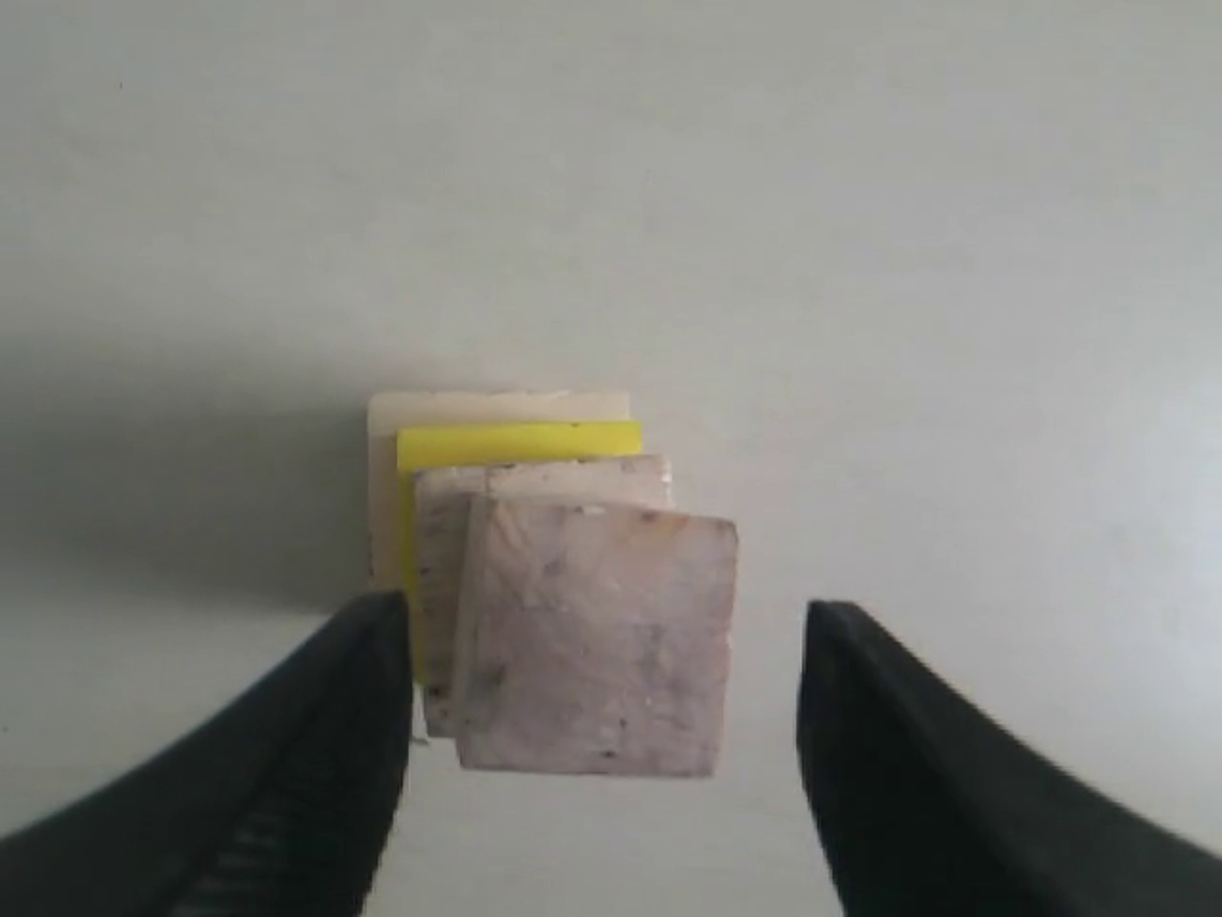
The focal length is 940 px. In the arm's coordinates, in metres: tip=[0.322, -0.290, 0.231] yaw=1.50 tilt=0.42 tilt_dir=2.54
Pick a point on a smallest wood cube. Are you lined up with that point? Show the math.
Smallest wood cube: at (592, 648)
Where the gripper would land: (590, 633)
Offset right in the picture ≈ 0.000 m
Offset up in the picture ≈ -0.002 m
Picture right, in the arm's axes = (cos(yaw), sin(yaw)) = (cos(1.50), sin(1.50)) = (0.071, 0.997)
Picture up, in the arm's axes = (-sin(yaw), cos(yaw)) = (-0.997, 0.071)
Move = offset right · picture right + offset up · picture up = 0.000 · (0.071, 0.997) + (-0.002) · (-0.997, 0.071) = (0.002, 0.000) m
Goal = tip + move = (0.322, -0.290) + (0.002, 0.000) = (0.324, -0.290) m
Length of the move = √(0.002² + 0.000²) = 0.002 m
Lined up (within 0.02 m)? 0.002 < 0.02, so yes
